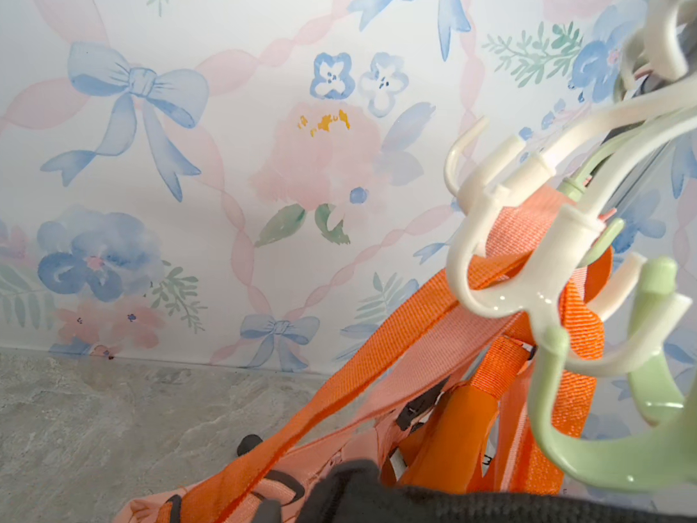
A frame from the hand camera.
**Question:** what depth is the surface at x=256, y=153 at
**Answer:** about 56.1 cm

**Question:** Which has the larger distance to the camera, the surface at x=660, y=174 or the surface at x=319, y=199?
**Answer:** the surface at x=660, y=174

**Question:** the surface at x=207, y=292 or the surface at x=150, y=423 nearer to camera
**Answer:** the surface at x=150, y=423

